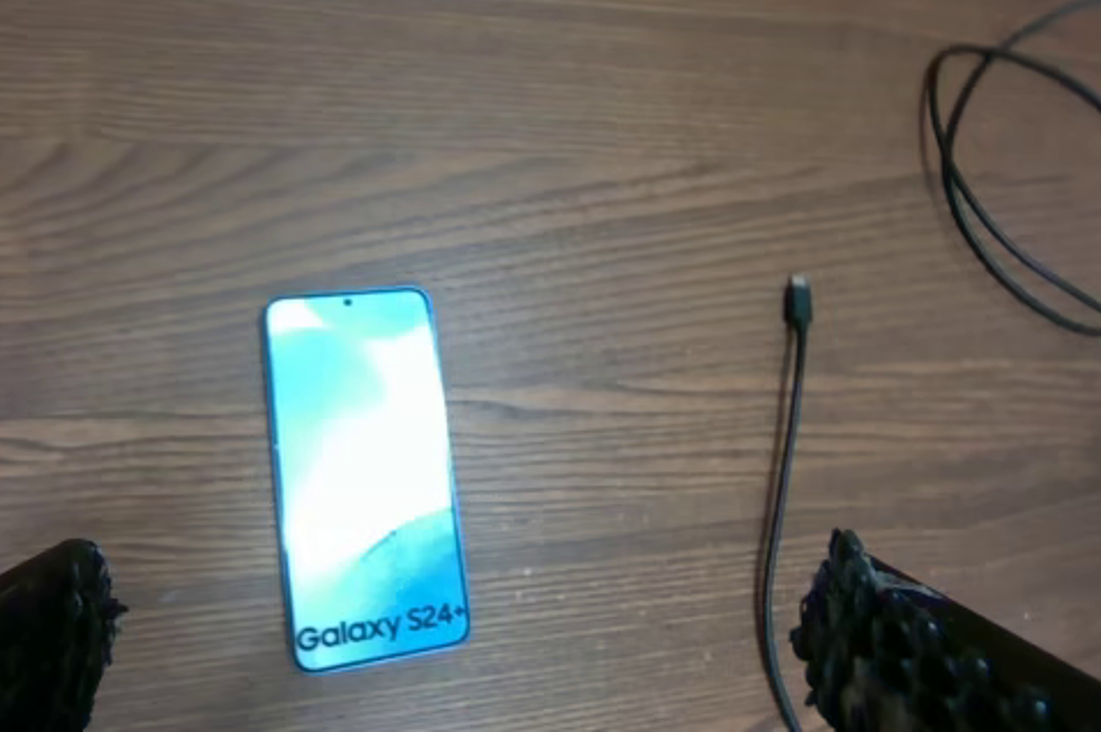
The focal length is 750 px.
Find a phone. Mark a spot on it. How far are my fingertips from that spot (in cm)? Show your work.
Where the fingertips would meet: pixel (464, 584), depth ≈ 9.5 cm
Phone: pixel (355, 383), depth ≈ 33.2 cm
Ahead = object depth − fingertip depth = 33.2 − 9.5 = 23.7 cm
Right of the fingertips ≈ -5.0 cm
Down from the fingertips ≈ -0.5 cm
Straight-line distance = √(ahead² + right² + down²) = √(23.7² + (-5.0)² + (-0.5)²) = 24.2 cm
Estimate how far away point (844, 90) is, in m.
0.460
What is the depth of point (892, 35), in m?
0.482
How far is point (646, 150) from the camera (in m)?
0.411
